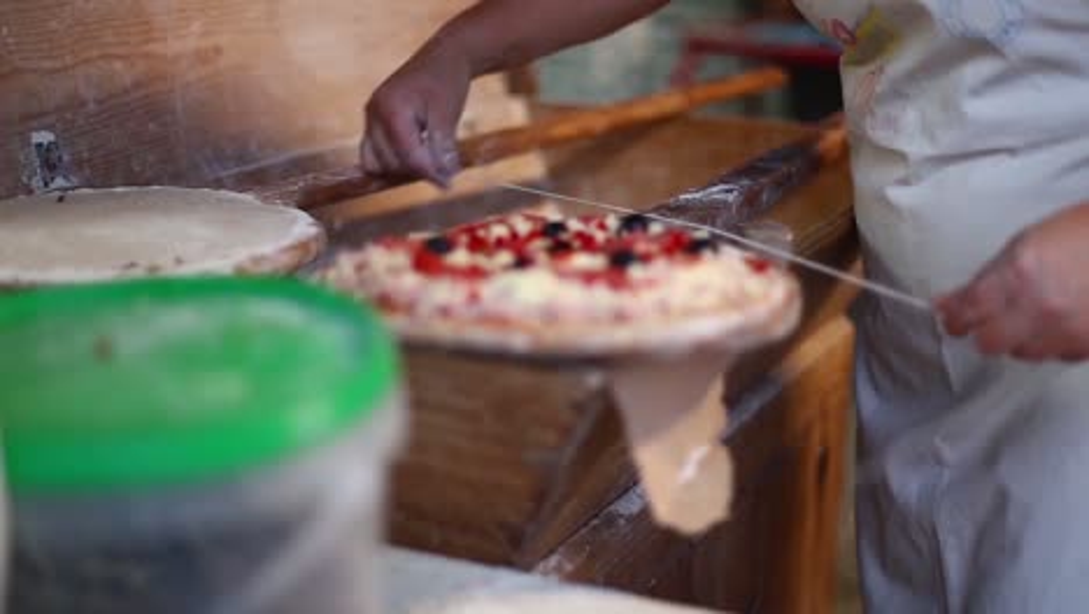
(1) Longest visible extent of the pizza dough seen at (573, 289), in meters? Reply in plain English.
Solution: At full length, the pizza dough seen at (573, 289) measures close to 0.29 meters.
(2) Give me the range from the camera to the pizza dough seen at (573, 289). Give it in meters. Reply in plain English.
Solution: The depth of the pizza dough seen at (573, 289) is 1.29 meters.
